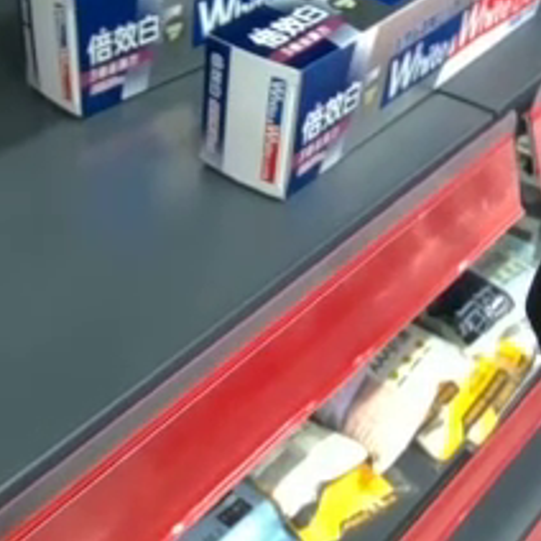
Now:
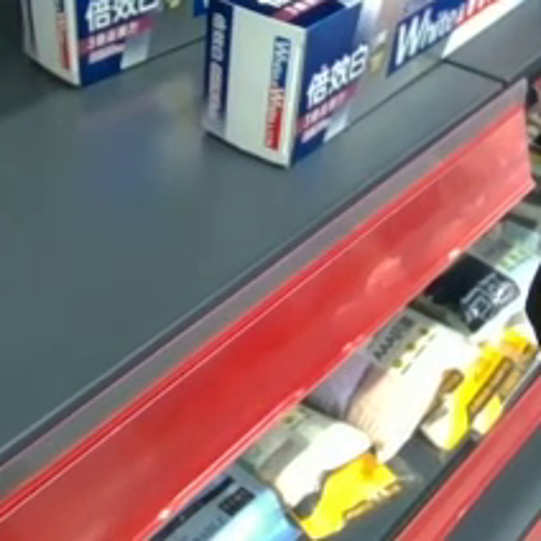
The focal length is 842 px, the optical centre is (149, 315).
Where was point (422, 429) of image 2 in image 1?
[418, 440]
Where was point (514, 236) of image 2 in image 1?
[509, 248]
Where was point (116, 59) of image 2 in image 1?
[117, 91]
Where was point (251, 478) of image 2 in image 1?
[249, 490]
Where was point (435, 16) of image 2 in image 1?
[426, 50]
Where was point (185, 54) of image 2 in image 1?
[183, 84]
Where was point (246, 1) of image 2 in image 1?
[243, 41]
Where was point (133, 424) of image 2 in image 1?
[134, 457]
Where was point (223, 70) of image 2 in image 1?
[220, 106]
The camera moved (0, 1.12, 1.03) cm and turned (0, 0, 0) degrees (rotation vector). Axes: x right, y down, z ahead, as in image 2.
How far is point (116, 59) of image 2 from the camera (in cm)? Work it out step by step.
Same point in image 1: (117, 91)
Lens distortion: small
With the camera's turn undone = (117, 91) rotated by (0, 0, 0) degrees = (117, 91)
Parallax in y = 91 − 59 = 32 px
Pixels from centre = 91 − 315 = -224 px
Depth = (focal length × move down − pixels from centre × move ahead) / parallax = (842 × 1.12 − (-224) × 1.03) / 32 = (943.04 − (-230.72)) / 32 = 1173.76 / 32 = 36.7 cm
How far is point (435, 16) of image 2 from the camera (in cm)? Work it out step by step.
Same point in image 1: (426, 50)
Lens distortion: small
With the camera's turn undone = (426, 50) rotated by (0, 0, 0) degrees = (426, 50)
Parallax in y = 50 − 16 = 34 px
Pixels from centre = 50 − 315 = -265 px
Depth = (focal length × move down − pixels from centre × move ahead) / parallax = (842 × 1.12 − (-265) × 1.03) / 34 = (943.04 − (-272.95)) / 34 = 1215.99 / 34 = 35.8 cm
